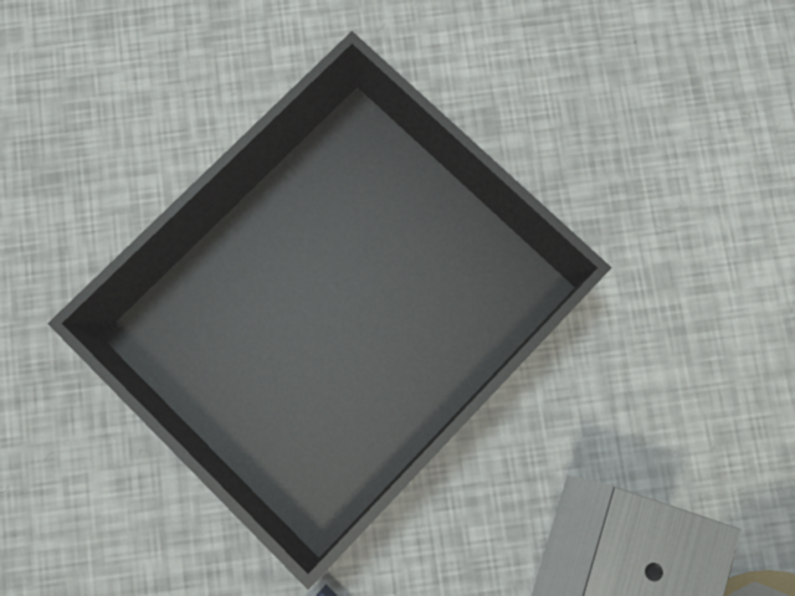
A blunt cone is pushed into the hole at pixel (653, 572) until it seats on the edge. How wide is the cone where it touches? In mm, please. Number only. 5
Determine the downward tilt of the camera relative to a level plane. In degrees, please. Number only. 81
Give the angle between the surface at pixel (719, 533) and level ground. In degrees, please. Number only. 0
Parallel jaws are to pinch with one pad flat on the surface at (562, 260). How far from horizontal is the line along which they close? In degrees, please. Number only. 0
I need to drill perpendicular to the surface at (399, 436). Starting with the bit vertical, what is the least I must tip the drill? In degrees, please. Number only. 0
